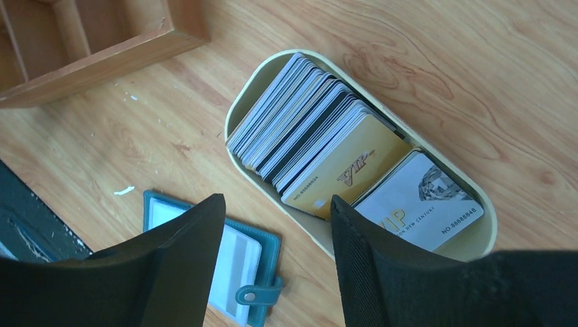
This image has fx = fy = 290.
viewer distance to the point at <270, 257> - 26.7 cm
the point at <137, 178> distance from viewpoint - 31.9 cm
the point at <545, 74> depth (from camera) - 18.2 cm
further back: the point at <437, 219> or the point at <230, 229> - the point at <230, 229>
